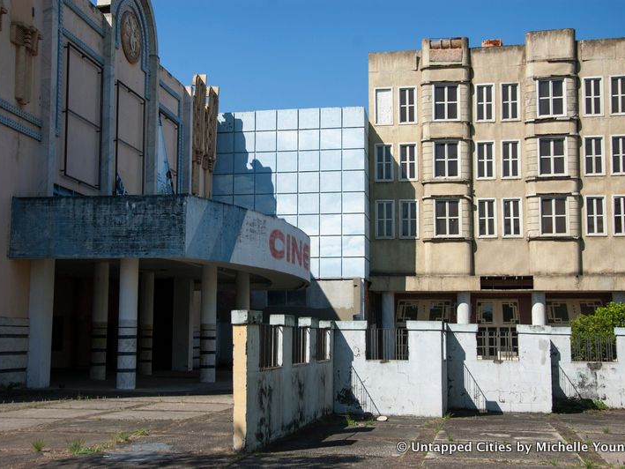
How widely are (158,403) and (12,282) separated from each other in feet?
21.1

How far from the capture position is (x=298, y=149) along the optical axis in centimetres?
4556

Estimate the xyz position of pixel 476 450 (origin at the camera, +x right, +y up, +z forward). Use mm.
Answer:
(2870, -3774, 14584)

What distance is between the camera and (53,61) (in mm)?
26141

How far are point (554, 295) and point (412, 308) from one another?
7791 millimetres

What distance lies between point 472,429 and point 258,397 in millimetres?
6057

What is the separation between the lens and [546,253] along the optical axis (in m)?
44.1

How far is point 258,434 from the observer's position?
13.7 meters

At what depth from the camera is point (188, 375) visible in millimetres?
34726

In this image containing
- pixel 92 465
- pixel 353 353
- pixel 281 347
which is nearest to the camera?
pixel 92 465

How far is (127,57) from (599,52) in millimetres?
26166

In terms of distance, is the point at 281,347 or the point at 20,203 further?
the point at 20,203

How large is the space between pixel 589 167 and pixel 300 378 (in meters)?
32.4

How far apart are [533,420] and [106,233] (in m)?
13.1

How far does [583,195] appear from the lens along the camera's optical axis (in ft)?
146

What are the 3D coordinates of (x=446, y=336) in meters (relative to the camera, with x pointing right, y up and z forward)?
(3.52, -2.67, 21.85)

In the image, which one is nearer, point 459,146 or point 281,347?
point 281,347

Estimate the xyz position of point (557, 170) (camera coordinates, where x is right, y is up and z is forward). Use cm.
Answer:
(1313, 342, 4471)

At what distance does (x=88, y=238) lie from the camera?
80.4 ft

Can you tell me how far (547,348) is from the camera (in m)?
21.7

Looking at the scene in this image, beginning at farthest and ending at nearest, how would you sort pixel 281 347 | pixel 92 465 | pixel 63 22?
pixel 63 22
pixel 281 347
pixel 92 465

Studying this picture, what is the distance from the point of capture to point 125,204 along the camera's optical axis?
24516 mm
